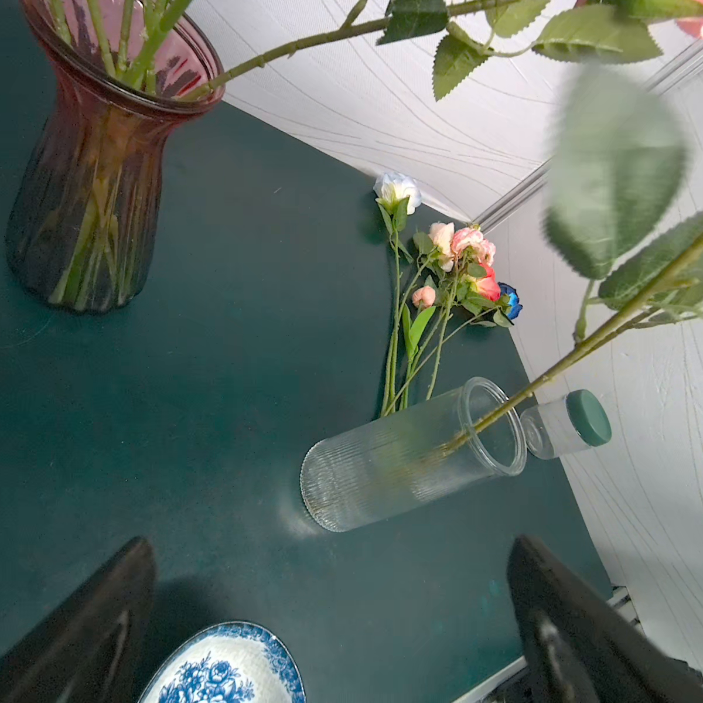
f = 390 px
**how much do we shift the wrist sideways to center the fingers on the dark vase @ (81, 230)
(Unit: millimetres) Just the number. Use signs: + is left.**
175

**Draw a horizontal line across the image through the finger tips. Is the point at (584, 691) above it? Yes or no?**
no

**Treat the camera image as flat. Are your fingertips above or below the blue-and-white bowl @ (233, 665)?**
above

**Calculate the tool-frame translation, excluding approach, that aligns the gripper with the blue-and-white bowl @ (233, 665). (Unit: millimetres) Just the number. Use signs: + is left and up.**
(69, -228)

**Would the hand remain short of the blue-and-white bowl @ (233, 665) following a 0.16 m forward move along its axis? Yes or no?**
no

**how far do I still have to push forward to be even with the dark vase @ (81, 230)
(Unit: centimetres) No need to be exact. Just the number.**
22

